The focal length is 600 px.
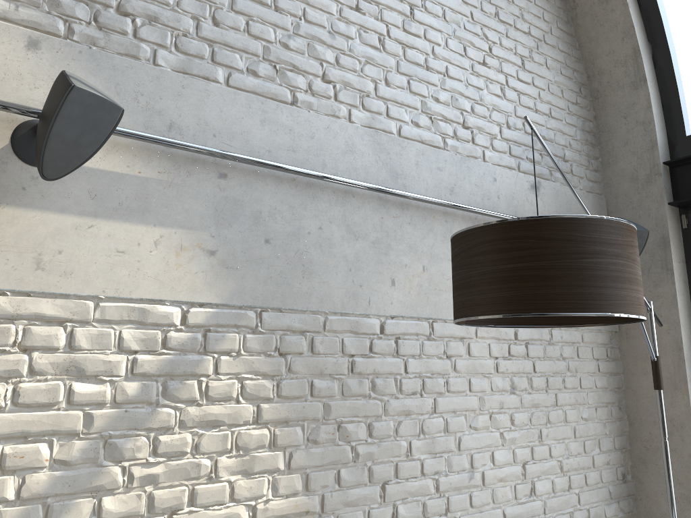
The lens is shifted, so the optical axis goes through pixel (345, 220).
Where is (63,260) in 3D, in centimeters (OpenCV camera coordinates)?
(-81, 12, 172)

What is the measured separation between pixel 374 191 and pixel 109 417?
51.0 inches

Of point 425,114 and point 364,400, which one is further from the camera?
point 425,114

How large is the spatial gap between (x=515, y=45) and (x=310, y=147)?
5.22 ft

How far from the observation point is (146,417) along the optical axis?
5.83ft

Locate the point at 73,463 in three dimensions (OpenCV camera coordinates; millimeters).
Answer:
(-747, 670, 1643)

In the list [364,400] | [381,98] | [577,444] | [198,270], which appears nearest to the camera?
[198,270]

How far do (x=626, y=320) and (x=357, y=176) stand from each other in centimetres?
112

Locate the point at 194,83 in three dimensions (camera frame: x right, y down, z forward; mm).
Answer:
(-527, -474, 2077)

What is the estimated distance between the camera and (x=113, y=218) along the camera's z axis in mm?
1829

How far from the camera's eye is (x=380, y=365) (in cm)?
233

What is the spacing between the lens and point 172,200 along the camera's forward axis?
6.40ft

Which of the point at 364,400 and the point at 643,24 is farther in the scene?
the point at 643,24

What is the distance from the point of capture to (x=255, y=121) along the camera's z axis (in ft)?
7.20

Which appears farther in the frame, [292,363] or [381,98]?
[381,98]

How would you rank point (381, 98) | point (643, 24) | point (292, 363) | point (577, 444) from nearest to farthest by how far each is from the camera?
point (292, 363)
point (381, 98)
point (577, 444)
point (643, 24)

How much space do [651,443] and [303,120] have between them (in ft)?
8.17

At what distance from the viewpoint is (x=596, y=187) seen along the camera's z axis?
3.51m

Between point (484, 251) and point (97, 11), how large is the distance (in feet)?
4.71

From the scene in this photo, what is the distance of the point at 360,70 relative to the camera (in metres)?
2.57

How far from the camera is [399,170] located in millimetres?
2581

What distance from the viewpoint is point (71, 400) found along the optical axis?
1667 mm

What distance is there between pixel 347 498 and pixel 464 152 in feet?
5.30
